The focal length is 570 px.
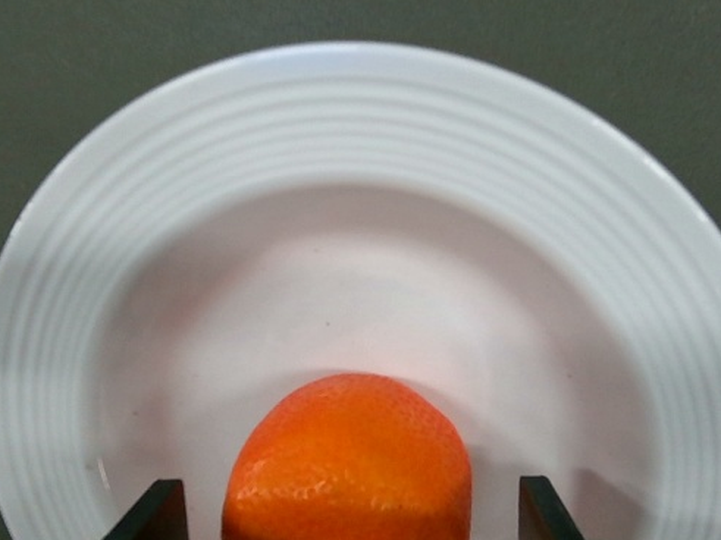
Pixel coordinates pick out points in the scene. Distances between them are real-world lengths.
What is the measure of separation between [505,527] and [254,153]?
132 millimetres

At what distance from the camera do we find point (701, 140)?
14.4 centimetres

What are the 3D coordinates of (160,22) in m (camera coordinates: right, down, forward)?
(-0.056, -0.070, 0.167)

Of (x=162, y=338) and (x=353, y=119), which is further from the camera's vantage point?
(x=162, y=338)

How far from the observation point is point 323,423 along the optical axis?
13.9 centimetres

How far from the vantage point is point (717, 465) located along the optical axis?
0.449 ft

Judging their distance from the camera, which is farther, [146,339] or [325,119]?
[146,339]

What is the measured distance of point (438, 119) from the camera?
0.444 ft

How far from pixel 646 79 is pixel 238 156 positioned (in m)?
0.106

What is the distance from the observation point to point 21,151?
185mm

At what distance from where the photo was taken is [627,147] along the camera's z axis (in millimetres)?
126

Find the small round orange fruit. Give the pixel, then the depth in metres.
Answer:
[348,508], 0.127 metres

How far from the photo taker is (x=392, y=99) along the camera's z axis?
5.36 inches

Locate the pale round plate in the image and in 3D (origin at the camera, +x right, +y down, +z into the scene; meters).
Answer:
(386, 134), at (0.007, -0.033, 0.139)

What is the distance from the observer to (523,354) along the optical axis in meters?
0.157

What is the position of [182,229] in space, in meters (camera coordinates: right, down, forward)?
(-0.047, -0.011, 0.156)

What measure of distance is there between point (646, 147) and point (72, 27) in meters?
0.165

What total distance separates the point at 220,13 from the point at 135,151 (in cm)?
4.7
